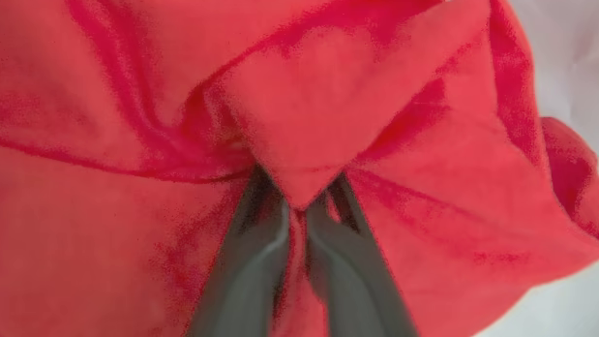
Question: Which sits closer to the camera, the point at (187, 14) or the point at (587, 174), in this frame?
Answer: The point at (187, 14).

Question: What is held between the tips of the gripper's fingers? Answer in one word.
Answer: Fabric

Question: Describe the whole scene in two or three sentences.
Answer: A plain red piece of cloth, which may be a garment, fills most of the view and lies in folds over a pale surface. Two dark grey gripper fingers reach in from the bottom edge and pinch the cloth near the middle. The pale surface shows only along the right side.

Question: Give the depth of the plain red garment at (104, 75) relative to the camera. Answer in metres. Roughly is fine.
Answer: About 0.10 m.

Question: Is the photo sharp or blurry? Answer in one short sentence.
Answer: The photo is rather blurry, with little fine detail visible.

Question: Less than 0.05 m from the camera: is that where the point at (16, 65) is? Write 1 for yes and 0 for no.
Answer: 0

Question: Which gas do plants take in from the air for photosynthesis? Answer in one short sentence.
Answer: Plants take in carbon dioxide for photosynthesis.

